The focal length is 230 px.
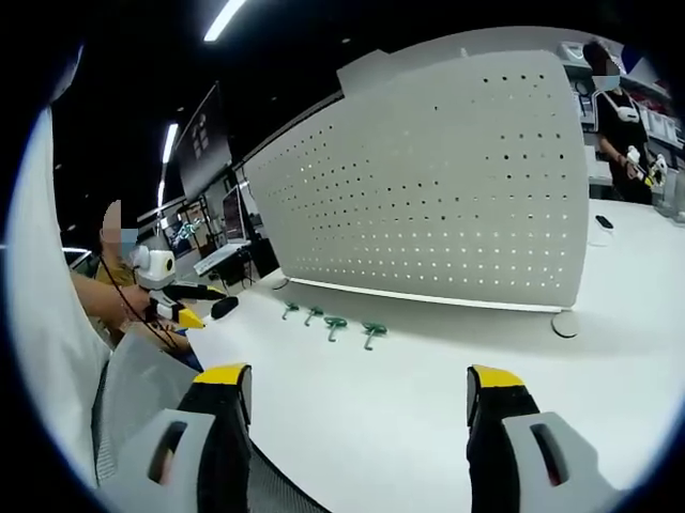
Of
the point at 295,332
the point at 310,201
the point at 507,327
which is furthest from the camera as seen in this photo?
the point at 310,201

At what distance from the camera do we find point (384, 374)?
0.273 m

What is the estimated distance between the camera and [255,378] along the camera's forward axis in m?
0.314

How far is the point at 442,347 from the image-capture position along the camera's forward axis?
28.4 cm

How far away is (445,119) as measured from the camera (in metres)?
0.232

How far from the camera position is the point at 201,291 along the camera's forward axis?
1.275 feet

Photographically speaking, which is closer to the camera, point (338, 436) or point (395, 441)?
point (395, 441)

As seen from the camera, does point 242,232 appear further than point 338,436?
Yes

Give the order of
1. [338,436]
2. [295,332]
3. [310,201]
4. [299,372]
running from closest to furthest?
1. [338,436]
2. [299,372]
3. [295,332]
4. [310,201]

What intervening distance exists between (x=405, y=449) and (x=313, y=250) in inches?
17.49

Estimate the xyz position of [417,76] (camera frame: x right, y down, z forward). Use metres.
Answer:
(0.084, -0.249, 0.216)

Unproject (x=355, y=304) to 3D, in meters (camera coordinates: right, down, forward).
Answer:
(0.002, 0.083, 0.453)

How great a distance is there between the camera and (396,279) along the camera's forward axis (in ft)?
1.361

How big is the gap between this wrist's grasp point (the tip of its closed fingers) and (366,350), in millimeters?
213

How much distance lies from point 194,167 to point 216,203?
3617mm

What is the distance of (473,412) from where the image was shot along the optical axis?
0.071 m

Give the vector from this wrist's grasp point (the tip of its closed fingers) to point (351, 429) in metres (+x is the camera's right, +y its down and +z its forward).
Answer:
(-0.015, 0.134, 0.079)

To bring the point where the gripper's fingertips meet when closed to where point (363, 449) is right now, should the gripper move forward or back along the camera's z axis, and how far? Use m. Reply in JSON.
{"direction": "forward", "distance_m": 0.051}

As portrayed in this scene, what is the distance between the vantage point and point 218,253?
35.89 inches

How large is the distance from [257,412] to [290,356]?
120 millimetres

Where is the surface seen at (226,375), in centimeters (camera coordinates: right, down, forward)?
(-5.9, 5.2, 8.3)

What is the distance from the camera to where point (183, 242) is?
149.73 inches

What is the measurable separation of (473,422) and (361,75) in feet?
10.725

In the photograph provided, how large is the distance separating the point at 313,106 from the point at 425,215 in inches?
162.57

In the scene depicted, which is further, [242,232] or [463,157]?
[242,232]

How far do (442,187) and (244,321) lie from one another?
520mm

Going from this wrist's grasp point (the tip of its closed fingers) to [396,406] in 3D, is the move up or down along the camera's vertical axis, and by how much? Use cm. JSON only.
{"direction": "down", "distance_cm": 11.2}
